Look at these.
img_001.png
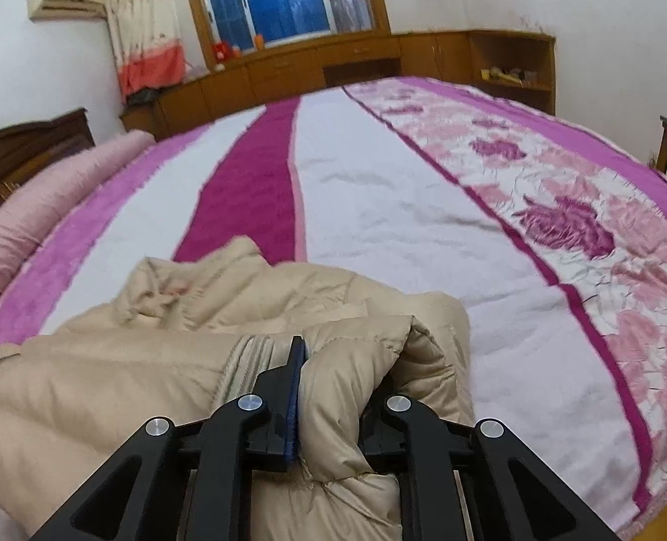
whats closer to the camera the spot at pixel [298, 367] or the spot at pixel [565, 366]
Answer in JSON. {"answer": "spot at pixel [298, 367]"}
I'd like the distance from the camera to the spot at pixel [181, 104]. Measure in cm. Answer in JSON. {"answer_cm": 187}
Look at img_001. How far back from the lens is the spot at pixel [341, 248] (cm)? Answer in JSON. {"answer_cm": 31}
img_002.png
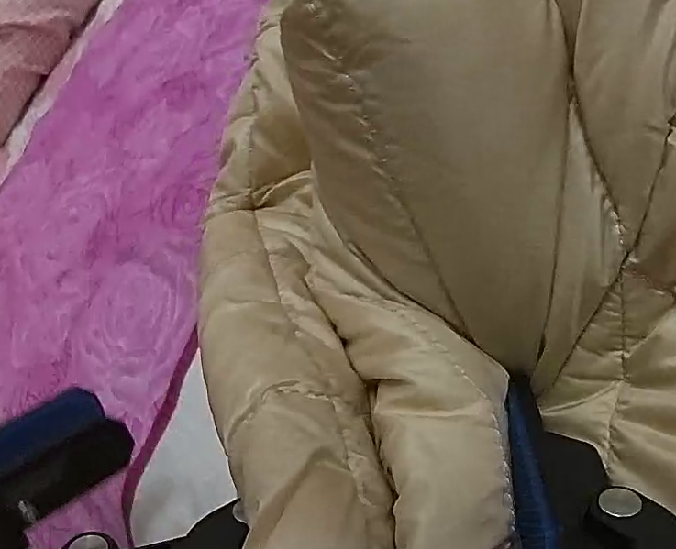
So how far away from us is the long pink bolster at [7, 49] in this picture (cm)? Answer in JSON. {"answer_cm": 58}
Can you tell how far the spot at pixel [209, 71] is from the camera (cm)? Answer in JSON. {"answer_cm": 41}
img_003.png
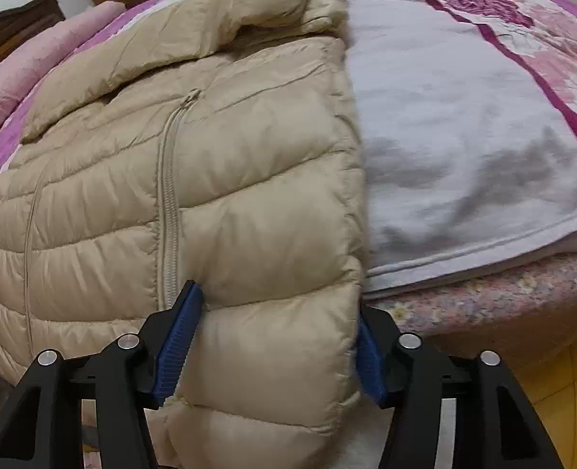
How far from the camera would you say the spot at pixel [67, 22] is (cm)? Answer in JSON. {"answer_cm": 83}
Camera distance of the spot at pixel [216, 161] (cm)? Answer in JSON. {"answer_cm": 12}
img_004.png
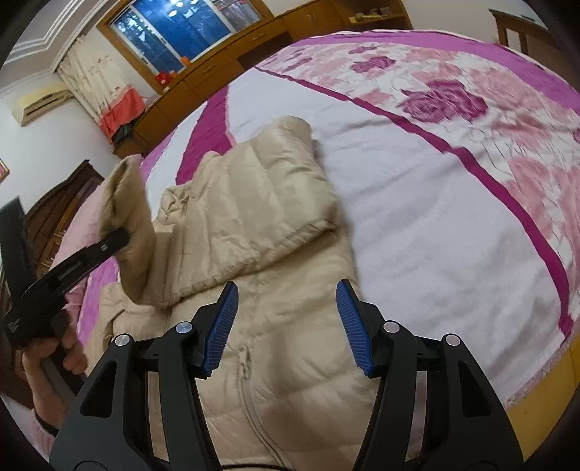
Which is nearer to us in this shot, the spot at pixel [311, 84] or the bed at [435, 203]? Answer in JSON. {"answer": "bed at [435, 203]"}
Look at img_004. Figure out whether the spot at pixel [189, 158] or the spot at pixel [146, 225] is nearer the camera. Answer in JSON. {"answer": "spot at pixel [146, 225]"}
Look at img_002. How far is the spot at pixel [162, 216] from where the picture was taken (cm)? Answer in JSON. {"answer_cm": 34}
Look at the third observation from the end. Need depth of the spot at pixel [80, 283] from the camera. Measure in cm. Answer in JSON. {"answer_cm": 36}
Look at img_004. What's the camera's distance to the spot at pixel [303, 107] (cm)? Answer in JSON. {"answer_cm": 35}
